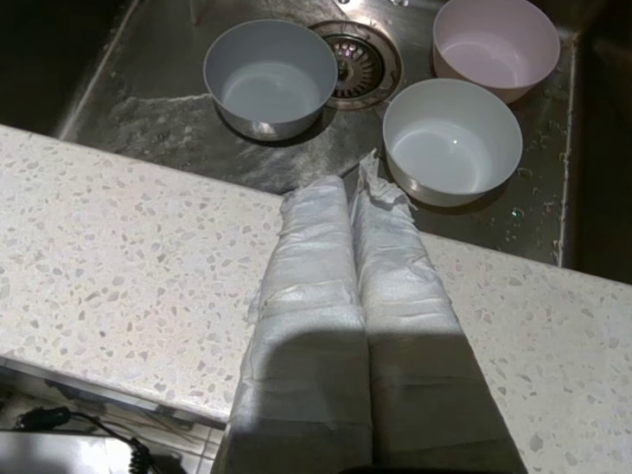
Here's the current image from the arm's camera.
Prompt: What distance is the spot at pixel 571,393 from the camera at, in m? Leave out the unit.
Response: 0.214

Prompt: Pick the farther one: the spot at pixel 582,438 or the spot at pixel 350,8.
Response: spot at pixel 350,8

Prompt: From where this photo was taken, how far away is the spot at pixel 219,382, in m? Leave out the unit.
Response: 0.204

Prompt: Please compare the spot at pixel 111,194 and the spot at pixel 550,58 and say which is nearer to the camera.
Response: spot at pixel 111,194

